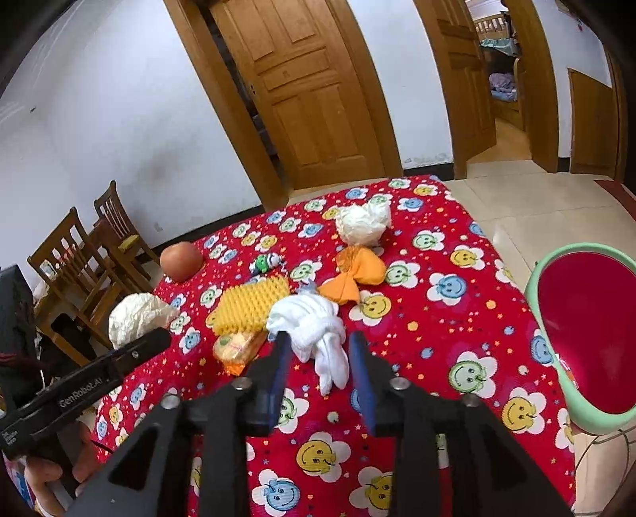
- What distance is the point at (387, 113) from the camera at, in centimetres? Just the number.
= 111.3
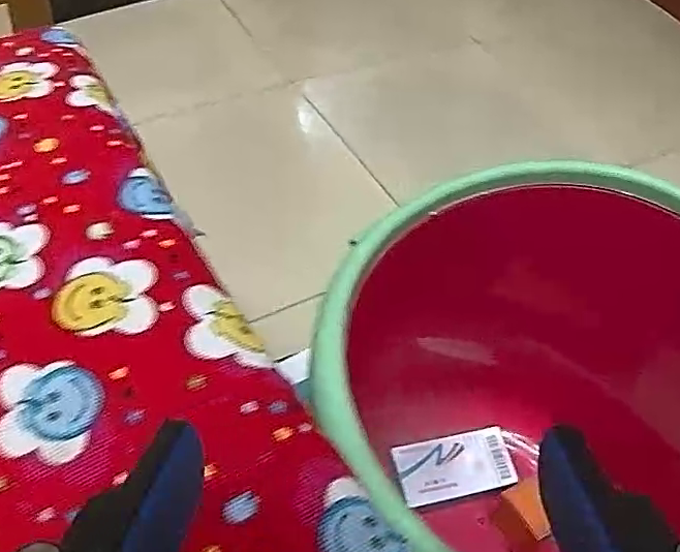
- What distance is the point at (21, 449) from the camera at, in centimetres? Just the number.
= 17.9
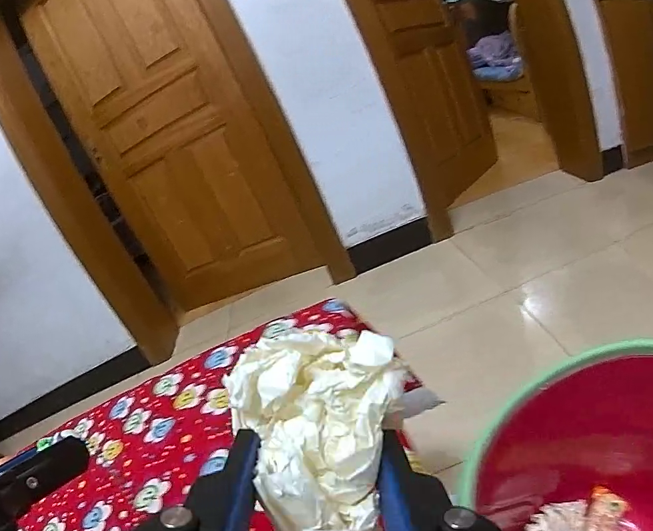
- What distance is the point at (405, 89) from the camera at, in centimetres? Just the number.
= 139.4
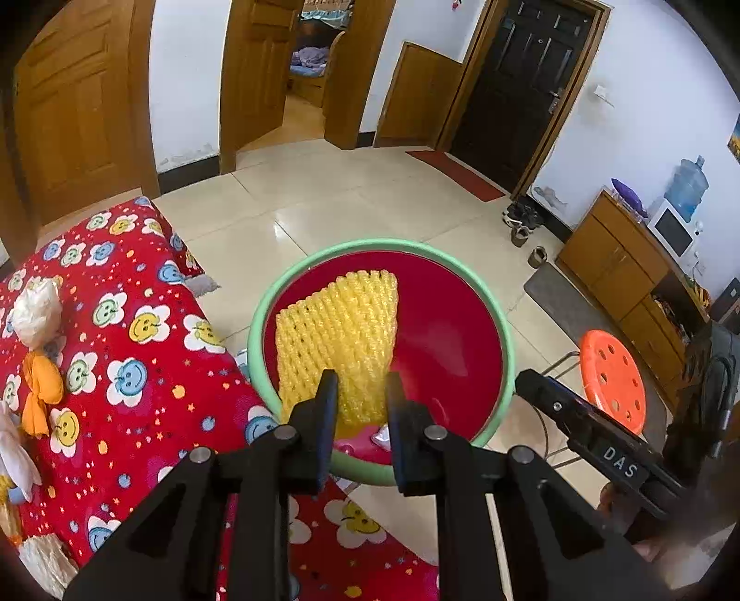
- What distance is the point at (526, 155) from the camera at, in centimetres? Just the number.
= 176.4
